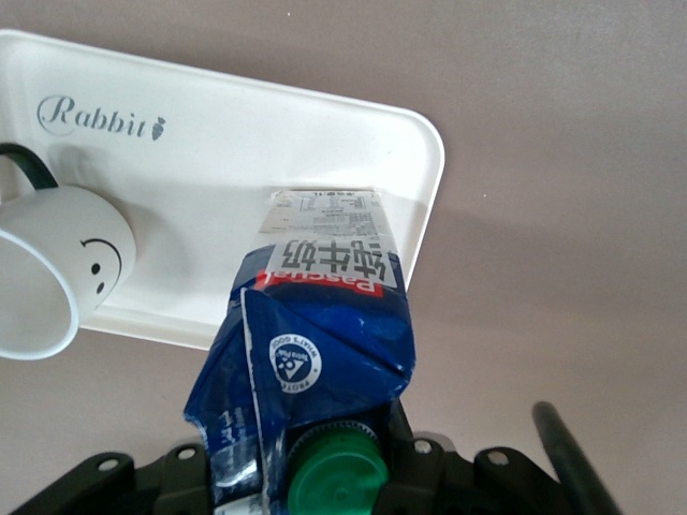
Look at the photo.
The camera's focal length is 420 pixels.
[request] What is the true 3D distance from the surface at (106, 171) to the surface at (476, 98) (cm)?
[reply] 26.1 centimeters.
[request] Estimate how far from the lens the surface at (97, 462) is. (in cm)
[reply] 10.8 centimeters.
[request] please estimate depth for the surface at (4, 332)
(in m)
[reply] 0.265 meters.
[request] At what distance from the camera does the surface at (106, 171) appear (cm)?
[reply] 29.6 centimeters.
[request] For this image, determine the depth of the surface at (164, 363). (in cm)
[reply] 37.9 centimeters.
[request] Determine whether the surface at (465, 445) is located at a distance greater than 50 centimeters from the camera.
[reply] No.
